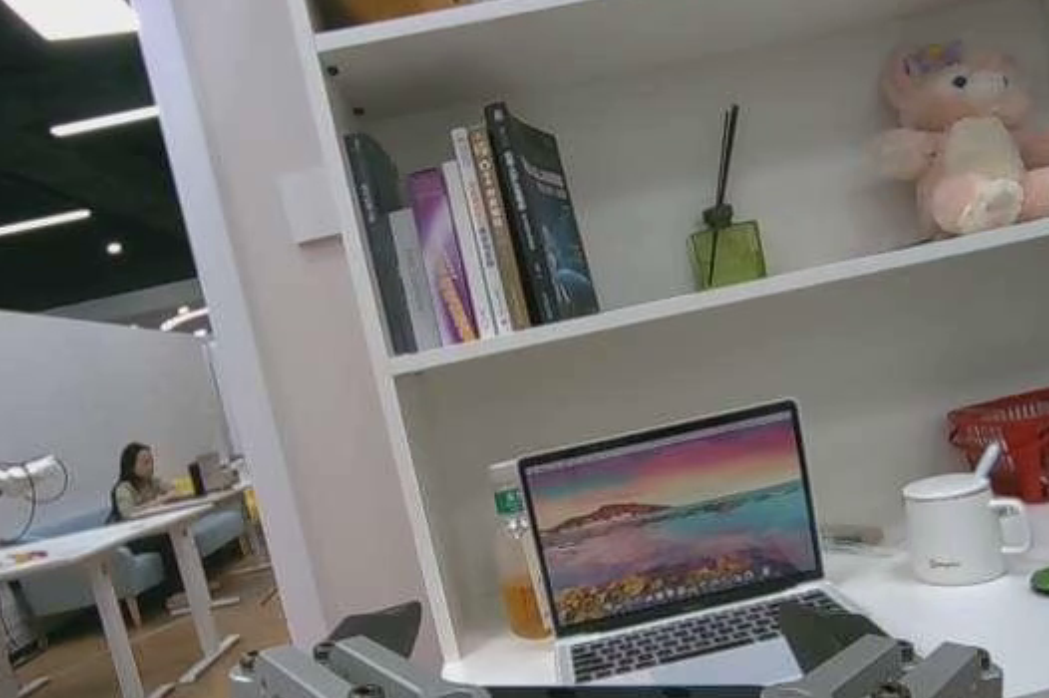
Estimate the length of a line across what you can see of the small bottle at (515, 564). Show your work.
Actual span ≈ 20.1 cm
Endpoints: (498, 465), (529, 637)
Apparent span = √((529 − 498)² + (637 − 465)²) = 175 px
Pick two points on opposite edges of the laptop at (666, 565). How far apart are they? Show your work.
Actual span ≈ 29.9 cm
Endpoints: (543, 592), (816, 533)
Apparent span = √((816 − 543)² + (592 − 533)²) = 279 px
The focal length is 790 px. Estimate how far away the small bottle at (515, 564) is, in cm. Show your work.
Depth = focal length × actual span ÷ apparent span = 790 × 20.1 ÷ 175 = 90.7 cm
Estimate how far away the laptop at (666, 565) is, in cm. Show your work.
Depth = focal length × actual span ÷ apparent span = 790 × 29.9 ÷ 279 = 84.7 cm
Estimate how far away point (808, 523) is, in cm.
83.9
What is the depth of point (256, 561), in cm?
516.4
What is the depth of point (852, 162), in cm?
109.4
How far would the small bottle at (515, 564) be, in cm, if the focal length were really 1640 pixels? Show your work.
Depth = focal length × actual span ÷ apparent span = 1640 × 20.1 ÷ 175 = 188.4 cm
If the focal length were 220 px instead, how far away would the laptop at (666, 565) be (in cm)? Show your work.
Depth = focal length × actual span ÷ apparent span = 220 × 29.9 ÷ 279 = 23.6 cm
